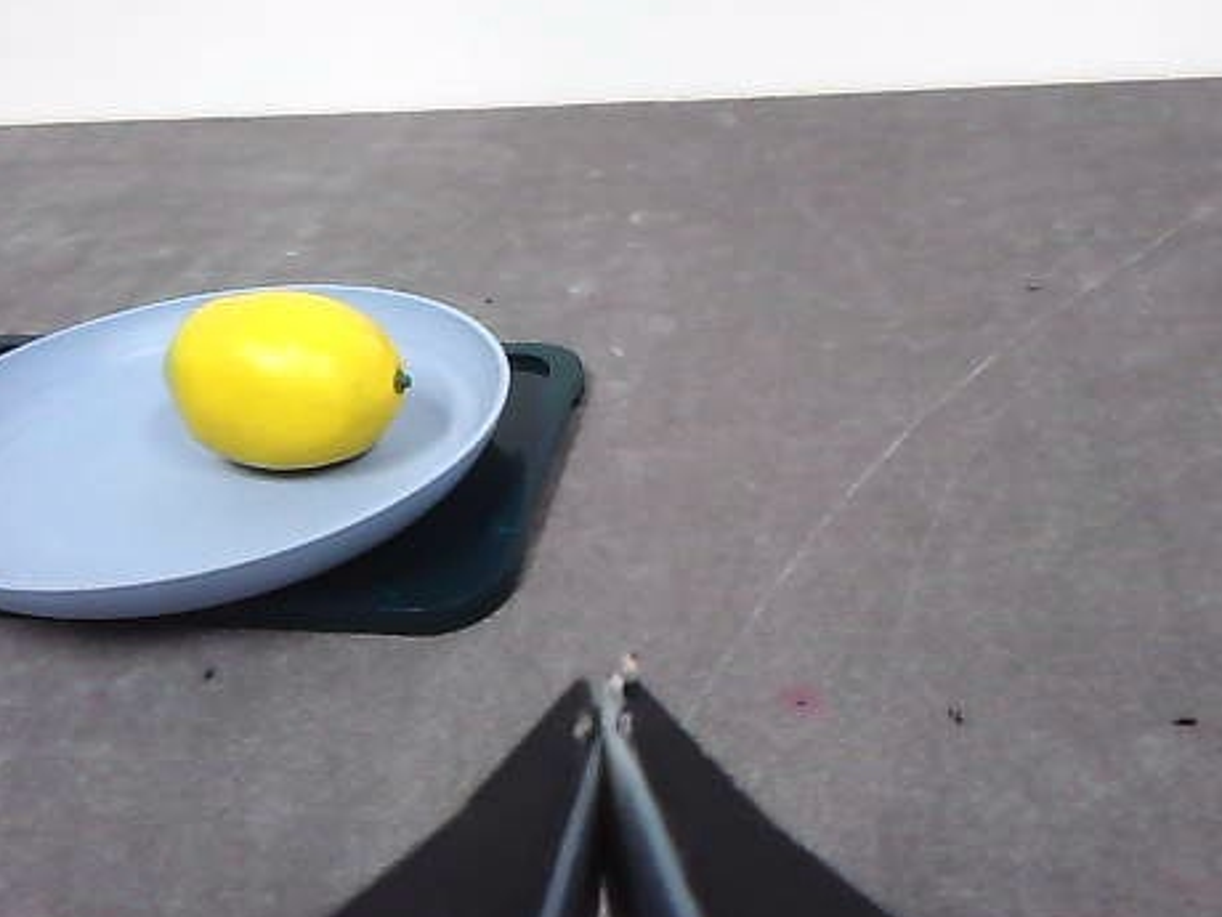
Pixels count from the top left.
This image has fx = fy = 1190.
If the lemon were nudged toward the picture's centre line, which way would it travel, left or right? right
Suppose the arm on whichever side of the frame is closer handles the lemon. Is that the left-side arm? yes
